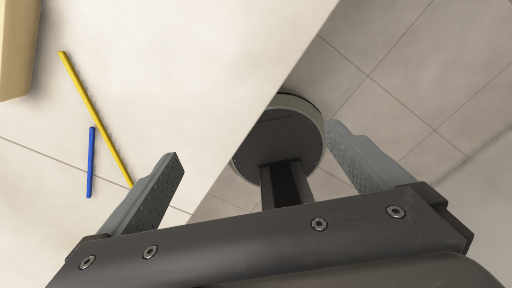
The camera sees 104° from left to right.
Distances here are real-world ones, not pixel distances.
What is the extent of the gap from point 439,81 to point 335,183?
2.741ft

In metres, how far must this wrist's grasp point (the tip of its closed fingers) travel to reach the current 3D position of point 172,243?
0.10

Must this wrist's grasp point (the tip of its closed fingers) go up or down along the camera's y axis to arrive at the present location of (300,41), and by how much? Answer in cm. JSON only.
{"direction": "up", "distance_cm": 16.0}

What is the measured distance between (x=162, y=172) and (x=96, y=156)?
0.37 meters

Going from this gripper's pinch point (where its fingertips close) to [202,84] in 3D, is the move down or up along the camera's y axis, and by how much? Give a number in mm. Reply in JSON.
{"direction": "up", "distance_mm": 102}

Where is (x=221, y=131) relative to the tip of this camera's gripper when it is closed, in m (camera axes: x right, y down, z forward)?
(-0.060, -0.026, 0.224)

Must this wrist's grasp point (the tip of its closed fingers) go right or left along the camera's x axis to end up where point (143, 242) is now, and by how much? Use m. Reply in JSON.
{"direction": "left", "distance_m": 0.032}

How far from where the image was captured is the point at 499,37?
102.0 cm

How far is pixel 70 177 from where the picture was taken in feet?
1.37

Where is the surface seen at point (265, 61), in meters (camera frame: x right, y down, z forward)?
(0.015, -0.131, 0.321)

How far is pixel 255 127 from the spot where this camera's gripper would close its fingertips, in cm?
79.6

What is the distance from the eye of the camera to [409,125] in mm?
1239

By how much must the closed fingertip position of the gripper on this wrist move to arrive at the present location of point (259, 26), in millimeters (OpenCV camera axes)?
(9, -177, 146)

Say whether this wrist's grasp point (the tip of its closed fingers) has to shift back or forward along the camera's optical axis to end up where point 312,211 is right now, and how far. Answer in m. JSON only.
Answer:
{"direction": "back", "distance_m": 0.092}

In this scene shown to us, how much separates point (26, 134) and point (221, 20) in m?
0.41

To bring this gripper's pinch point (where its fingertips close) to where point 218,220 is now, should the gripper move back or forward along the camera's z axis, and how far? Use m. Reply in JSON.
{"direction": "back", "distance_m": 0.087}

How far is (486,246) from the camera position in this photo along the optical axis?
3.604ft

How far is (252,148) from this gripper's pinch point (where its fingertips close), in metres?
0.84

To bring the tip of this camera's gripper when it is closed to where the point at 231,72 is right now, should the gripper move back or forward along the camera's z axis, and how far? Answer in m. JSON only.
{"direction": "forward", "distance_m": 0.175}

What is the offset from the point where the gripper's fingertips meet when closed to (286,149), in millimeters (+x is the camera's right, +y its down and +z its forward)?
(156, 24, 852)
